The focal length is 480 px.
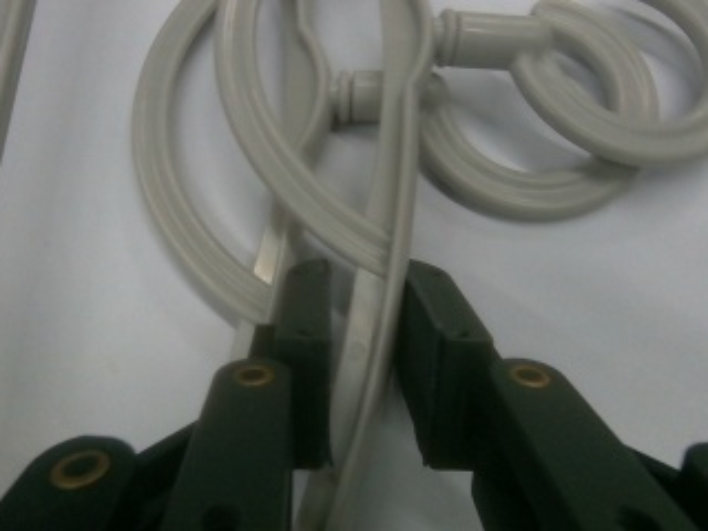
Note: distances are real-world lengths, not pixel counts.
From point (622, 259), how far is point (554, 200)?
0.021 m

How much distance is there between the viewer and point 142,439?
0.102 metres

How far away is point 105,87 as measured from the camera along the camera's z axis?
133 millimetres

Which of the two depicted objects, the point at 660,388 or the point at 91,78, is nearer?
the point at 660,388

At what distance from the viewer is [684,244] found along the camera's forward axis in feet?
0.401

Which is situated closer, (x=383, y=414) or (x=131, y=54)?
(x=383, y=414)

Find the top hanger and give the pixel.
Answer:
(370, 321)

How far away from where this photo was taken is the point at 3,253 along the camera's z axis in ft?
0.381

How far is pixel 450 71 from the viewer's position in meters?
0.137

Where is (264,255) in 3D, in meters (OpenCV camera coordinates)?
(-0.019, -0.002, 0.100)

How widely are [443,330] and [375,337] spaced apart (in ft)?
0.048

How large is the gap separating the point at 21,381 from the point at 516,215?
125mm

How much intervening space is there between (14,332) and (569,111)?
14.3 cm

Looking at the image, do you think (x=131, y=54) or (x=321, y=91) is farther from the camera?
(x=131, y=54)

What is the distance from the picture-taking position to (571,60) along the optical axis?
0.138m

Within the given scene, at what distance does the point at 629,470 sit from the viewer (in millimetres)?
53

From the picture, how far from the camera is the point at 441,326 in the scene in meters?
0.072

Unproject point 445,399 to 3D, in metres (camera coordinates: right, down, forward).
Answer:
(0.013, 0.020, 0.072)
